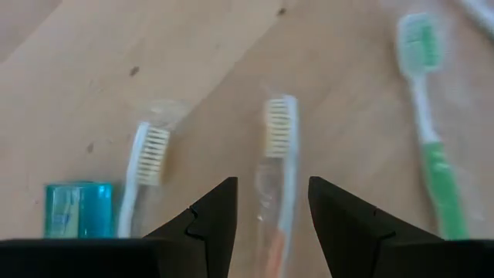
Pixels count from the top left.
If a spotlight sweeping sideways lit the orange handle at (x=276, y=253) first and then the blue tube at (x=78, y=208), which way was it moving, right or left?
left
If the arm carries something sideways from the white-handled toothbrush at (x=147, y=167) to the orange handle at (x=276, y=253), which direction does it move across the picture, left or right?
right
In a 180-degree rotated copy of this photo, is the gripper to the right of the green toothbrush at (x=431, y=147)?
yes
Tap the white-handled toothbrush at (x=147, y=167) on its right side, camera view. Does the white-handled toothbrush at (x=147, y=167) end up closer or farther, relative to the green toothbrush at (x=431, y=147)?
farther
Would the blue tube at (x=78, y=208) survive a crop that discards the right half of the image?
yes
